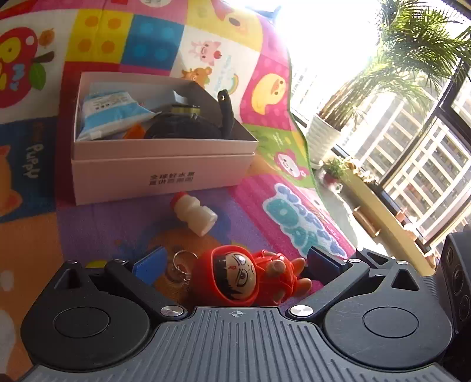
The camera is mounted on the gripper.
Which vertical line of a 3x3 composition grid lies closer to the box at (113, 169): left or right?
Left.
If the camera swivels sideways, in which direction, left or right, does the box at (113, 169) get centred before it is lost?
Left.
